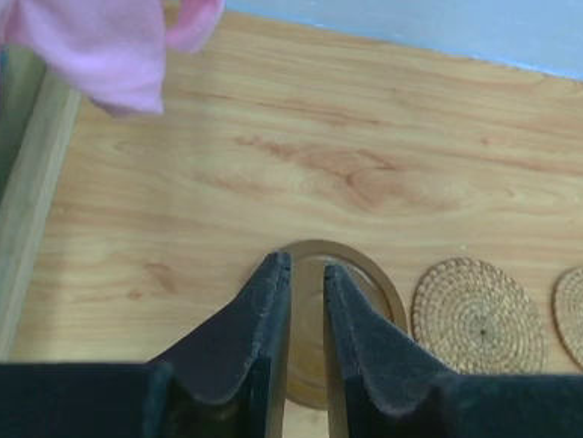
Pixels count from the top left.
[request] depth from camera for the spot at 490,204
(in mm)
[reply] About 474 mm.
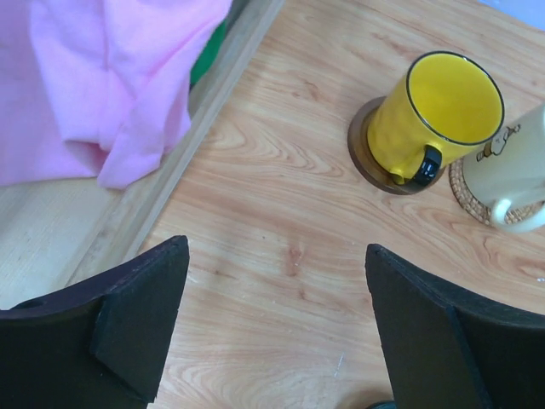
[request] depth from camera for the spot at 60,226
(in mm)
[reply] About 260 mm.
